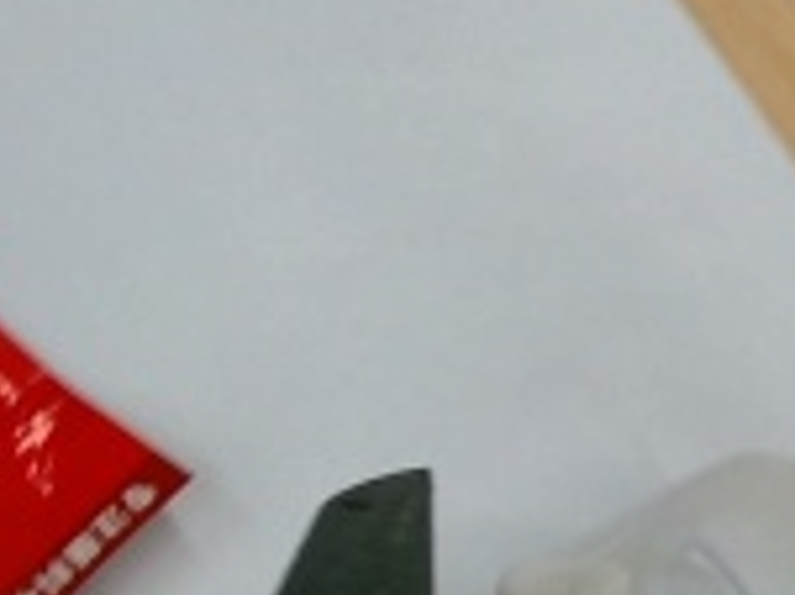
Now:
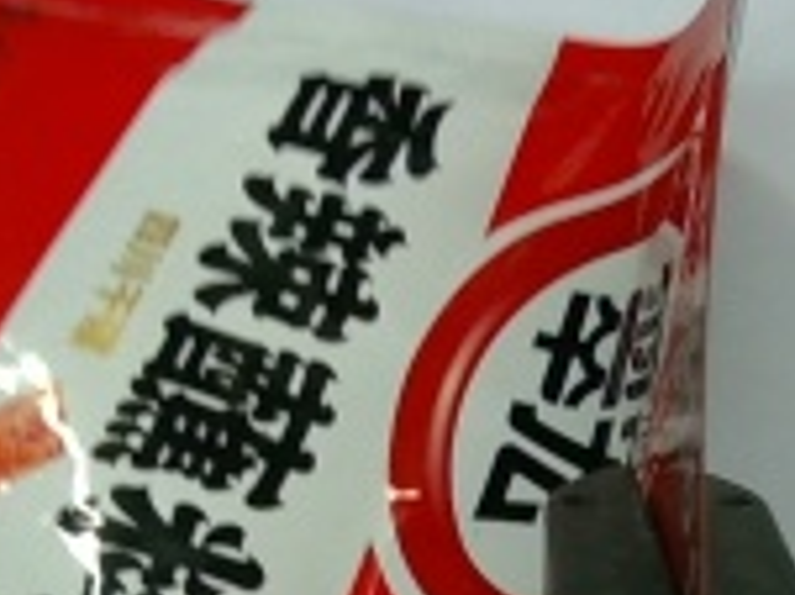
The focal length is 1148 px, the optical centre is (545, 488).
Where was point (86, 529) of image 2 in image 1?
out of view
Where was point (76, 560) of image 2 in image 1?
out of view
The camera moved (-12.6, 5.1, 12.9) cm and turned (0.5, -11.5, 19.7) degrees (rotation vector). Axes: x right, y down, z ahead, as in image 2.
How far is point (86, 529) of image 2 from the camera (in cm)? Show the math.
Match in image 1: out of view, so can't triangulate
Depth ≈ 15.1 cm
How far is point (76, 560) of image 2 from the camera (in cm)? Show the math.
Match in image 1: out of view, so can't triangulate
Depth ≈ 15.0 cm
